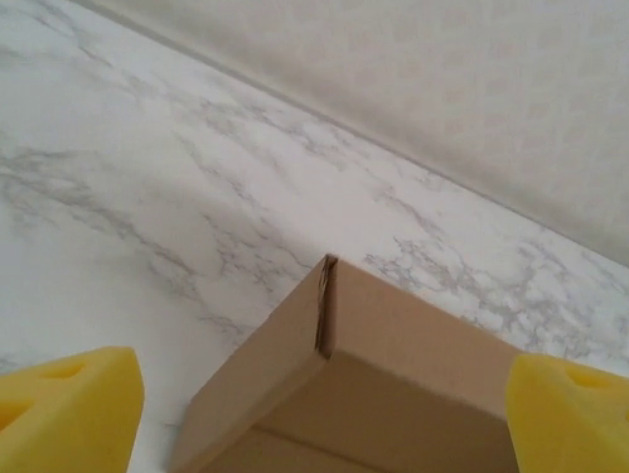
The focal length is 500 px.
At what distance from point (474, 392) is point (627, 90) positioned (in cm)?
47.4

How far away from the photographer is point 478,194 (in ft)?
2.082

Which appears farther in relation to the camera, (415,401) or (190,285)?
(190,285)

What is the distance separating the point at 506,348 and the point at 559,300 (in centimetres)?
40.4

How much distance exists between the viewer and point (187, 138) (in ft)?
1.410

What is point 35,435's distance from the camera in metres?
0.064

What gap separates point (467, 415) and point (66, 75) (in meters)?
0.387

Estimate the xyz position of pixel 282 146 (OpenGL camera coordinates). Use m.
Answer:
(-0.031, 0.089, -0.489)

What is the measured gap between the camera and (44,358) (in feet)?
0.935

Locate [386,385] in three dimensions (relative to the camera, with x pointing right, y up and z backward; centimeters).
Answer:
(3.0, -6.2, -20.9)

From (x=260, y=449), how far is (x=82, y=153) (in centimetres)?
24.7

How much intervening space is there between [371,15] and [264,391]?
400 millimetres

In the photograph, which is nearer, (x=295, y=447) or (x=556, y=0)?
(x=295, y=447)

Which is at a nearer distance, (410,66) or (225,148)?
(225,148)

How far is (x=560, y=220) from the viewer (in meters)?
0.701

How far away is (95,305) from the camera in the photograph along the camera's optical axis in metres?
0.315

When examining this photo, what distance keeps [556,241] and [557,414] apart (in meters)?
0.669

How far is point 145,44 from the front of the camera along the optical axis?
1.526 ft

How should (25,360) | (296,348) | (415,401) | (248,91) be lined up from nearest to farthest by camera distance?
(296,348), (415,401), (25,360), (248,91)

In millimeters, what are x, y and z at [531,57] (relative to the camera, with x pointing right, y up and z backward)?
(227, 187, -504)

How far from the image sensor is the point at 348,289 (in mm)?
205

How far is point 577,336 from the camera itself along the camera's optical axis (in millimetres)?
579

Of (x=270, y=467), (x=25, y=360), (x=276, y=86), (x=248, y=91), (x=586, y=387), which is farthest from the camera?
(x=276, y=86)
